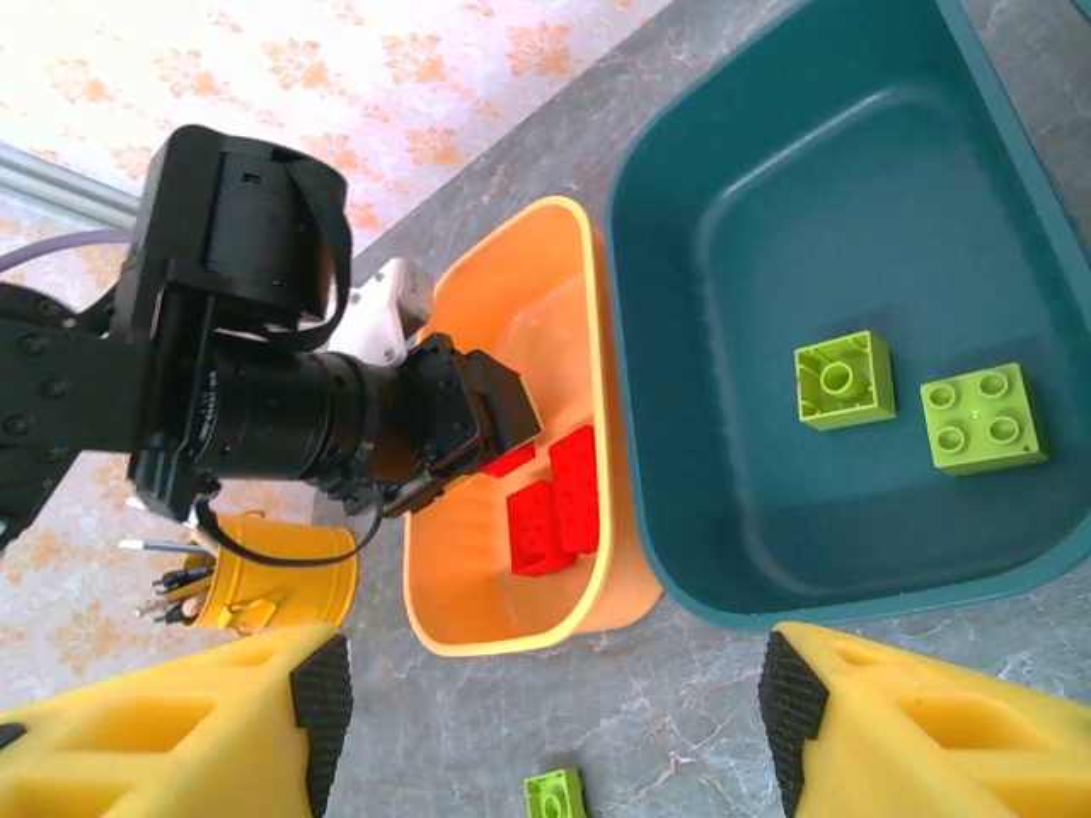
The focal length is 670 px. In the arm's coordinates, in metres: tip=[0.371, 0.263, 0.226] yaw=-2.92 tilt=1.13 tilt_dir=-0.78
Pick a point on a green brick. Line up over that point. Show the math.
Green brick: at (979, 418)
Where the gripper would land: (1020, 677)
Gap right in the image ≈ 0.013 m (measured parallel to the ground, though from here the point appears left of the landing spot)
Gap up in the image ≈ 0.082 m
Image right, in the arm's axes = (cos(yaw), sin(yaw)) = (cos(-2.92), sin(-2.92)) = (-0.976, -0.220)
Image up, in the arm's axes = (-sin(yaw), cos(yaw)) = (0.220, -0.976)
Move = gap right × image right + gap up × image up = 0.013 × (-0.976, -0.220) + 0.082 × (0.220, -0.976) = (0.005, -0.083) m
Goal = tip + move = (0.371, 0.263) + (0.005, -0.083) = (0.376, 0.180) m
Distance to move = √(0.005² + (-0.083)²) = 0.083 m
Already lined up (within 0.02 m)? 0.083 ≥ 0.02, so no
